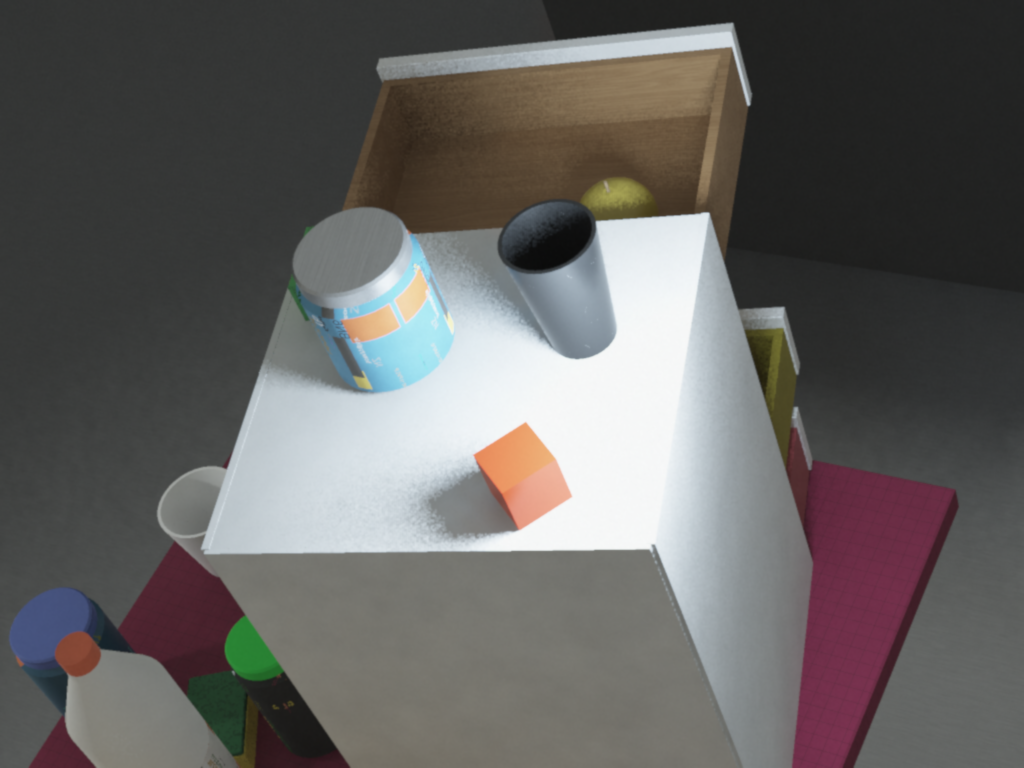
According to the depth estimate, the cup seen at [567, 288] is 4.2 ft from the camera.
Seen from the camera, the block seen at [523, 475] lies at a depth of 4.1 ft.
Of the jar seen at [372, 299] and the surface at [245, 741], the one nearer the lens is the jar seen at [372, 299].
